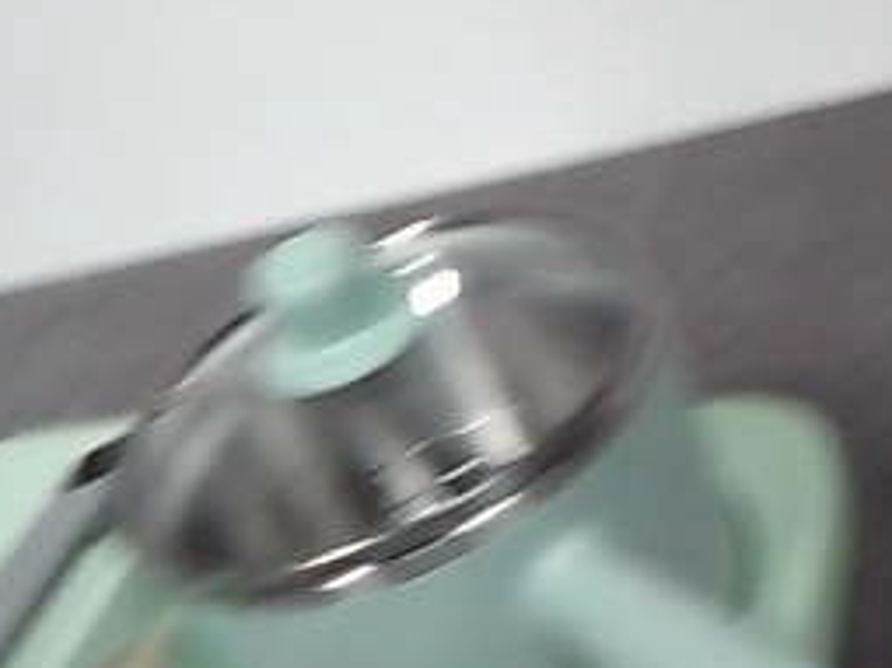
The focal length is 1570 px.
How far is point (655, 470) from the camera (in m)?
0.391
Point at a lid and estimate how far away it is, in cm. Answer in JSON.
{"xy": [414, 379], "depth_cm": 41.7}
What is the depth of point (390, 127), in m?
0.866
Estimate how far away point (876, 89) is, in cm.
77.6
